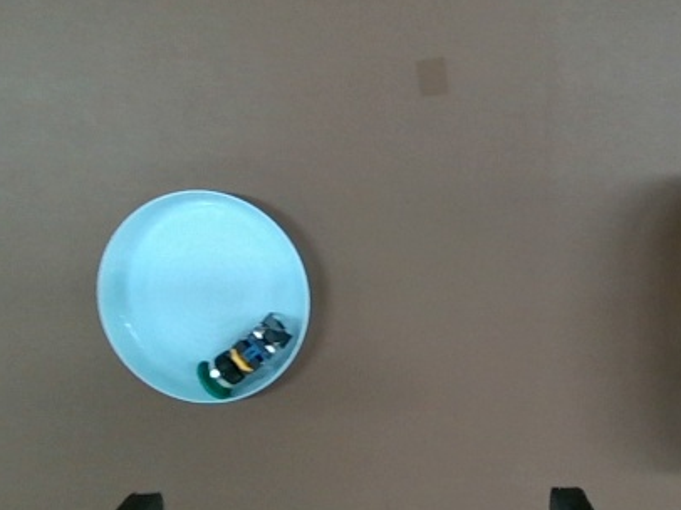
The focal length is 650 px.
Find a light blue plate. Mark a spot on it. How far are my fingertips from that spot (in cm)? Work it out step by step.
Where the fingertips would meet: pixel (362, 501), depth ≈ 16.4 cm
Light blue plate: pixel (198, 264), depth ≈ 56.8 cm
Ahead = object depth - fingertip depth = 56.8 - 16.4 = 40.4 cm
Right of the fingertips ≈ -16.8 cm
Down from the fingertips ≈ -5.5 cm
Straight-line distance = sqrt(ahead^2 + right^2 + down^2) = sqrt(40.4^2 + (-16.8)^2 + (-5.5)^2) = 44.1 cm
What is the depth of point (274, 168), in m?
0.552
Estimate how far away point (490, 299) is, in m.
0.548
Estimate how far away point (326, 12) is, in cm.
53.1
